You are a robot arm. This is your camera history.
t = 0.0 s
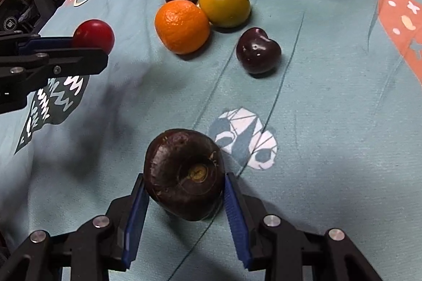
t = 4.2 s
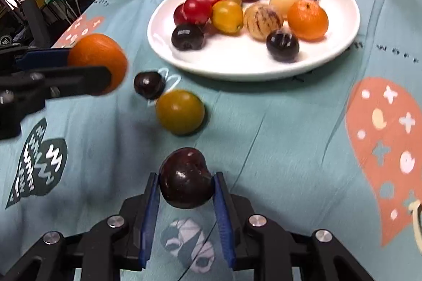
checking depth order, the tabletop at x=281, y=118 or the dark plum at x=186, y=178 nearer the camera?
dark plum
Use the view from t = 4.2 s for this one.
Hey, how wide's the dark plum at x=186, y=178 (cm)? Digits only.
2.6
